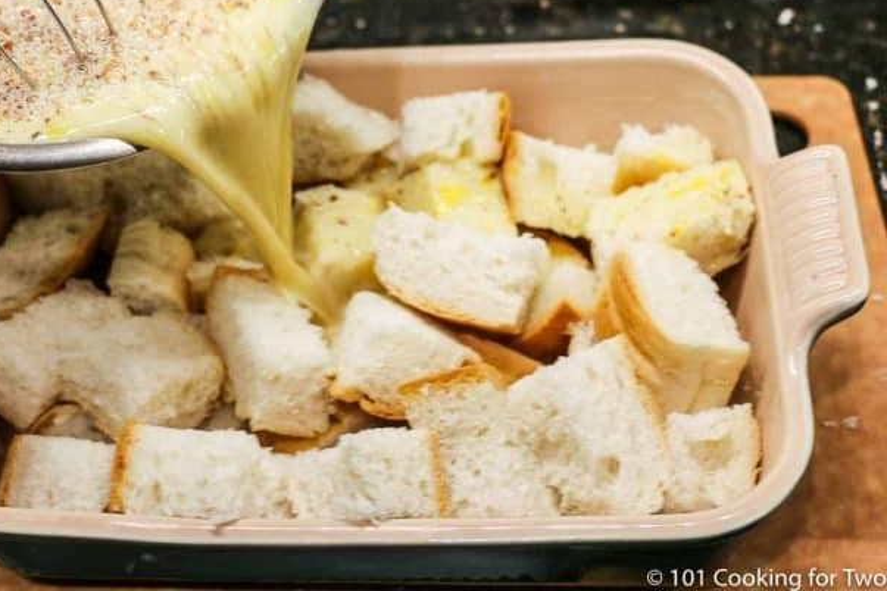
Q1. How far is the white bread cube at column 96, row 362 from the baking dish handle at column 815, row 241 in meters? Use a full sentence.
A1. Between the white bread cube at column 96, row 362 and the baking dish handle at column 815, row 241, the distance is 0.227 meters.

